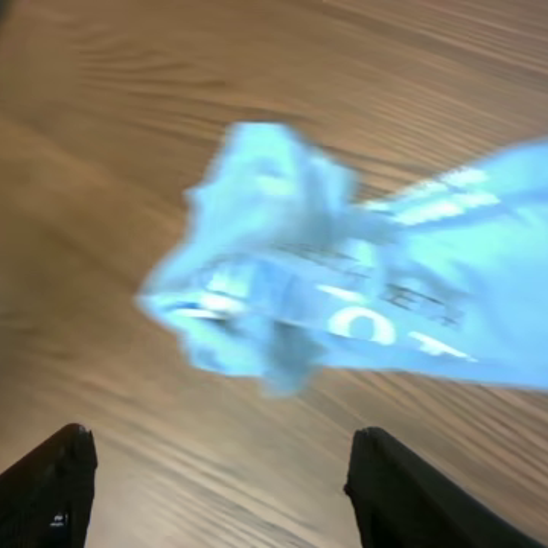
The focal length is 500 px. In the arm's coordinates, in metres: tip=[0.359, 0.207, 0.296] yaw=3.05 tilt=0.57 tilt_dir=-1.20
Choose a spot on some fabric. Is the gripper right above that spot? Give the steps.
Fabric: at (515, 276)
Where the gripper would land: (329, 345)
Error right in the picture ≈ 0.124 m
Error up in the picture ≈ 0.050 m
Picture right, in the arm's axes = (cos(yaw), sin(yaw)) = (cos(3.05), sin(3.05)) = (-0.996, 0.091)
Picture up, in the arm's axes = (-sin(yaw), cos(yaw)) = (-0.091, -0.996)
Move = error right × picture right + error up × picture up = 0.124 × (-0.996, 0.091) + 0.050 × (-0.091, -0.996) = (-0.128, -0.039) m
New position = tip + move = (0.359, 0.207) + (-0.128, -0.039) = (0.231, 0.168) m
Length of the move = √((-0.128)² + (-0.039)²) = 0.134 m
Lined up (within 0.02 m)? 0.134 ≥ 0.02, so no
